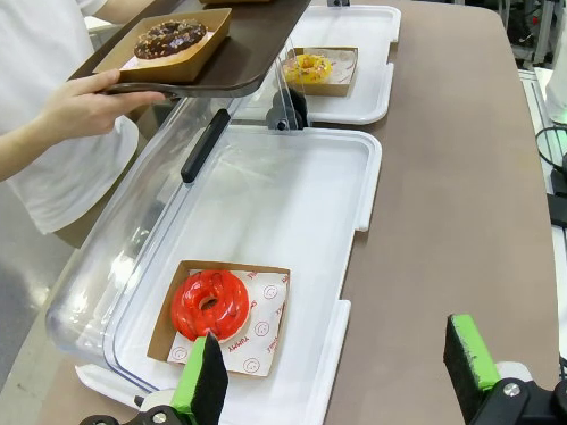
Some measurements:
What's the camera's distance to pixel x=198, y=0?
571mm
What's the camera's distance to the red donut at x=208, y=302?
458mm
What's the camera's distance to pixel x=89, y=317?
306mm
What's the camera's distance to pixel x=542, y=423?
77mm
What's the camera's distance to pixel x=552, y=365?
365mm
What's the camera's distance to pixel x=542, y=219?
484mm
